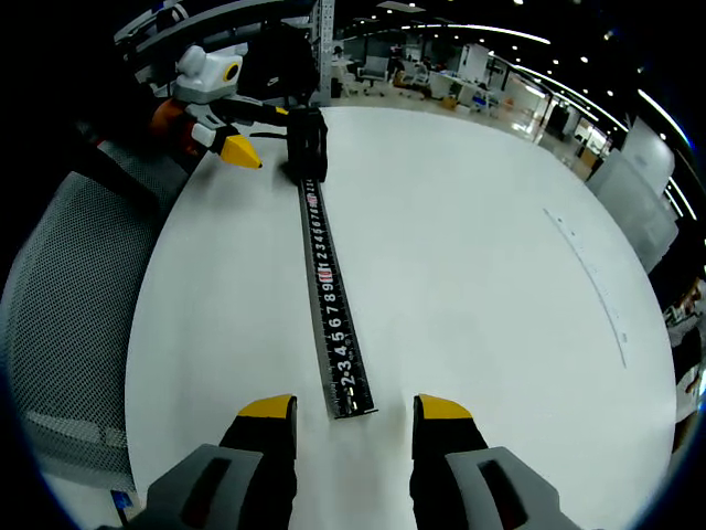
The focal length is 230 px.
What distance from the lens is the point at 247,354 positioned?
149mm

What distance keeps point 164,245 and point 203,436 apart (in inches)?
8.09

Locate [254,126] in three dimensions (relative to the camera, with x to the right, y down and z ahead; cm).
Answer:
(-22.8, -34.8, 40.1)

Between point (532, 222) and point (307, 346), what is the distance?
0.339m

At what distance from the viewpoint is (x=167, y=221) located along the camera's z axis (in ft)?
0.721

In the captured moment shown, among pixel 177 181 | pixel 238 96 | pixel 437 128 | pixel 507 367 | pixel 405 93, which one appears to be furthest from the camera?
pixel 405 93

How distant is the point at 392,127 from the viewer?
0.387 metres

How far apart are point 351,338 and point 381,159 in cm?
26.3

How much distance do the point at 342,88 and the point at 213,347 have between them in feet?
14.012

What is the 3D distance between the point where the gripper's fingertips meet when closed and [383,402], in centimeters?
2.7

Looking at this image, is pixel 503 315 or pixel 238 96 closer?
pixel 503 315

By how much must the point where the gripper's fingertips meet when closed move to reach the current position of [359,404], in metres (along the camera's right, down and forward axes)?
(-0.003, 0.011, 0.000)

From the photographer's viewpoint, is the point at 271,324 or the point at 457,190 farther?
the point at 457,190

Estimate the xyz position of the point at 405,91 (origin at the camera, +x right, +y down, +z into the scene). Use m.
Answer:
(0.882, -3.453, 3.116)

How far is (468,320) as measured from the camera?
17.6 centimetres

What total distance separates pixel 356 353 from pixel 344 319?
25 mm

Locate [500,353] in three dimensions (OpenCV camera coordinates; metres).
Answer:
(0.119, 0.060, 0.162)

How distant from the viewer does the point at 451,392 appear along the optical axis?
14.5 centimetres

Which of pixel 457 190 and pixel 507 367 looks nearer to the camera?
pixel 507 367

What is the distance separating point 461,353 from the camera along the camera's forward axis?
0.527 feet

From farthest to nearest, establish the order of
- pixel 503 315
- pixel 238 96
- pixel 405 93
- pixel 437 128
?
pixel 405 93, pixel 437 128, pixel 238 96, pixel 503 315

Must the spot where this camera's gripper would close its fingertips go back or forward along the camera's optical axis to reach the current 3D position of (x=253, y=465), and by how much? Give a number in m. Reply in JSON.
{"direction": "back", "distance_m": 0.075}

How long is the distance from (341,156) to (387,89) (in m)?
4.245

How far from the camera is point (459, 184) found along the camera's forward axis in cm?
28.6

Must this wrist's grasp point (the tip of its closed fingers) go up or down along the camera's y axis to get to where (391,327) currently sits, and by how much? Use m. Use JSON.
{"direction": "up", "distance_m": 0.028}

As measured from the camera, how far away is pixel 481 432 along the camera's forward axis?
128 millimetres

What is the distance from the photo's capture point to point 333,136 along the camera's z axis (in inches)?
13.42
